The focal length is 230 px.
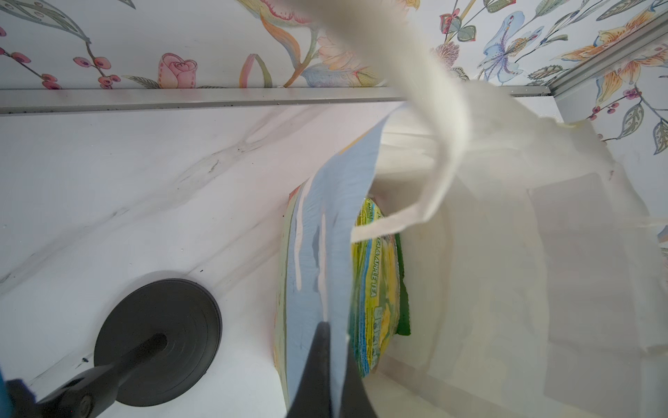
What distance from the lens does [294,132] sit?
1.197 feet

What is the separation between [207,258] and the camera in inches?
11.36

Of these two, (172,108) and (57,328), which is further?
(172,108)

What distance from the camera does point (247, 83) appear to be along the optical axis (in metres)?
0.373

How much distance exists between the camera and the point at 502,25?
0.423m

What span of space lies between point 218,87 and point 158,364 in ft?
1.136

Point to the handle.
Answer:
(433,126)

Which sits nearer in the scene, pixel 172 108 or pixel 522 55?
pixel 172 108

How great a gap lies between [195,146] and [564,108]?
928 millimetres

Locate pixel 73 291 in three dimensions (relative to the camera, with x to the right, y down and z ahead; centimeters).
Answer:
(-26.8, 8.6, 24.4)

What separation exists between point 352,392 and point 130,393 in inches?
11.64

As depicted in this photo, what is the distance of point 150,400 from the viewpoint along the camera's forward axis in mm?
238

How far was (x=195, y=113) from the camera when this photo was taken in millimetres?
325

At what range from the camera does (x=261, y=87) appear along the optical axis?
388 millimetres

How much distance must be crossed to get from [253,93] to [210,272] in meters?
0.258

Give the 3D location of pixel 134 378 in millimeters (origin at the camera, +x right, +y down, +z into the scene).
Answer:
(-196, 164, 234)

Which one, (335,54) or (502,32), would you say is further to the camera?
(502,32)

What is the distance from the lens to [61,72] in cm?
28.1
